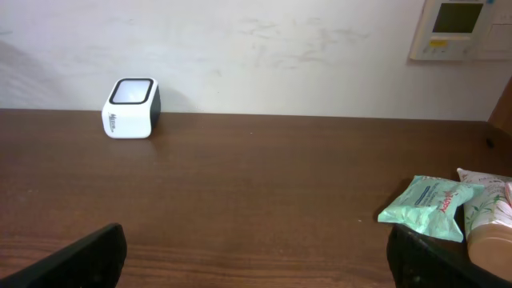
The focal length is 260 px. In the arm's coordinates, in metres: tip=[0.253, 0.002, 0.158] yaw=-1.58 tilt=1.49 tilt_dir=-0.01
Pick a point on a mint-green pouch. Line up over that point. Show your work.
Mint-green pouch: at (424, 208)
Where the gripper would land: below the picture
Gap right in the picture ≈ 0.202 m
Gap up in the picture ≈ 0.162 m
Picture right, in the arm's axes = (cos(yaw), sin(yaw)) = (cos(-1.58), sin(-1.58)) = (-0.009, -1.000)
Picture up, in the arm's axes = (-sin(yaw), cos(yaw)) = (1.000, -0.009)
Move = gap right × picture right + gap up × picture up = 0.202 × (-0.009, -1.000) + 0.162 × (1.000, -0.009) = (0.160, -0.203) m
Target = tip + move = (0.253, 0.002) + (0.160, -0.203) = (0.413, -0.201) m
Distance to move = √(0.160² + (-0.203)²) = 0.258 m
Lined up before the move (within 0.02 m)? 0.258 ≥ 0.02, so no
